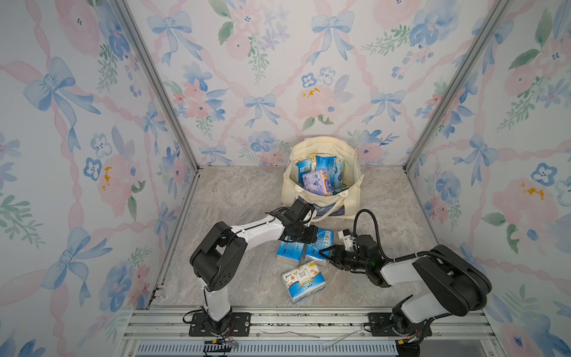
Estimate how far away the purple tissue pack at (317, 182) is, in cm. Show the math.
Endpoints: (302, 182), (332, 182)
Physical size ~ 12.3 cm
Size in pixels = 332 - 302 = 30 px
Focal length ~ 220 px
Depth = focal length * physical size / size in pixels = 220 * 12.3 / 30 = 90.2 cm
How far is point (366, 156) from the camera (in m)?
1.23
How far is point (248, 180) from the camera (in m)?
1.18
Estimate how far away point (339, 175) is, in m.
0.98
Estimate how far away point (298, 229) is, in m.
0.77
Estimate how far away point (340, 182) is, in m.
1.01
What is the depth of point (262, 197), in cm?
110.7
